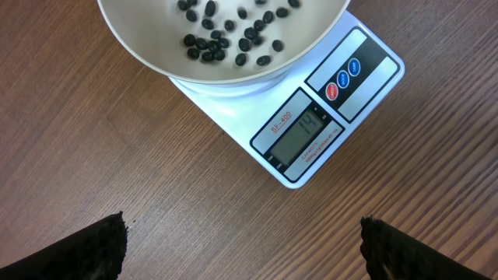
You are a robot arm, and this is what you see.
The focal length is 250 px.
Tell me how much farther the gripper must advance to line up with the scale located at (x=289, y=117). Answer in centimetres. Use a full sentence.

In the pointing direction, the distance still to close between the jaws and the scale located at (x=289, y=117) is 14.0 centimetres.

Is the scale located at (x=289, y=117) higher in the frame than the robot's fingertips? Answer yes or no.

Yes.

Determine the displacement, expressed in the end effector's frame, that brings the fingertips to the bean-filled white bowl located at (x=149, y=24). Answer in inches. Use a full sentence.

The fingertips will meet the bean-filled white bowl located at (x=149, y=24) after a gripper-frame move of 3.0 inches to the left, 2.7 inches up and 5.6 inches forward.

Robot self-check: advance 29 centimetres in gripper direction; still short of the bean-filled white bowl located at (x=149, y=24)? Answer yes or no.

no

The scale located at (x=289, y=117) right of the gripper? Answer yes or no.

yes

